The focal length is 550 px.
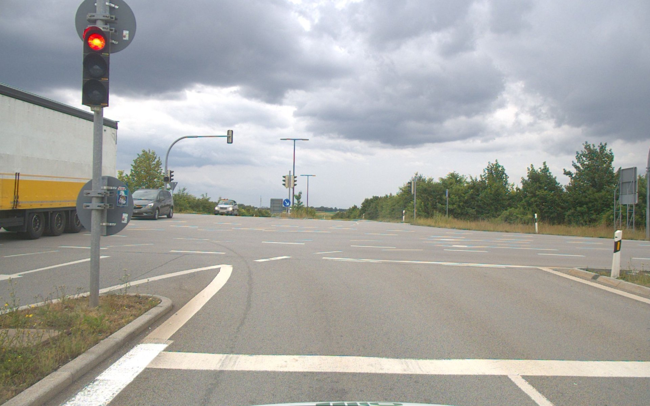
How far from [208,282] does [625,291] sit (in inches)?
296

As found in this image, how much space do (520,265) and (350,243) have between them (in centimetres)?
632

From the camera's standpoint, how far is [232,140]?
44310 mm

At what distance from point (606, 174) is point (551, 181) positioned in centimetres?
408

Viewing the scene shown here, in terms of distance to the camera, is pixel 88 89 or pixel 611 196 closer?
pixel 88 89

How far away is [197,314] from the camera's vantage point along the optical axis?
716 cm

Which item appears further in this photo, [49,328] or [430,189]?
[430,189]

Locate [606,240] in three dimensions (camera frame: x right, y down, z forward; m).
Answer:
(12.84, 1.82, 25.39)

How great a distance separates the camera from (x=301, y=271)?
11352 mm

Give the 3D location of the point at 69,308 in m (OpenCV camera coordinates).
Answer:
(-3.21, 1.28, 6.72)

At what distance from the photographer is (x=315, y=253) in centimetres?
1499

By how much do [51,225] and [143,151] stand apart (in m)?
33.9

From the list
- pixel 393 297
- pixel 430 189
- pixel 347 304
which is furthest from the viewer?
pixel 430 189

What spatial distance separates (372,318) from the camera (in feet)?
23.4

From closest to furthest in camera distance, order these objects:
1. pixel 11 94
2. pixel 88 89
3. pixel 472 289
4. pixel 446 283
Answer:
pixel 88 89, pixel 472 289, pixel 446 283, pixel 11 94

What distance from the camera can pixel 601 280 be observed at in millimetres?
11341

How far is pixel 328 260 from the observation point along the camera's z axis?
13.7m

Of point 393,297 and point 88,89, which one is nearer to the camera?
point 88,89

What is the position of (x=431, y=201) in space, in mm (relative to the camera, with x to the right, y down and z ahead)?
(8967, 178, 48424)

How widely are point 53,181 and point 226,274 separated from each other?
937 cm

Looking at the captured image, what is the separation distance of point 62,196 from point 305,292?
472 inches

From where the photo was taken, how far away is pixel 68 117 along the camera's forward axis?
17.7m

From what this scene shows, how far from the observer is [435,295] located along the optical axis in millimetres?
9133
